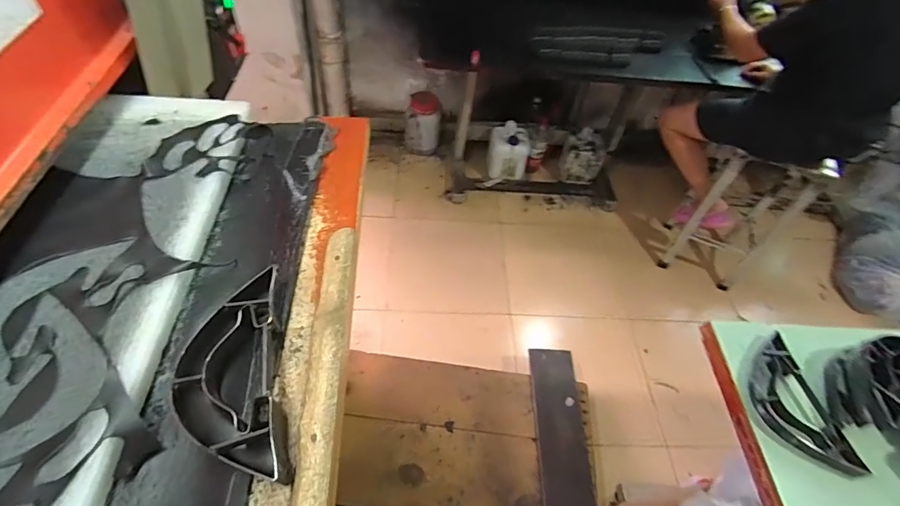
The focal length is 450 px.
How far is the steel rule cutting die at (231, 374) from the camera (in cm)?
52.6
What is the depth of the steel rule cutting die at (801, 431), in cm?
87.8
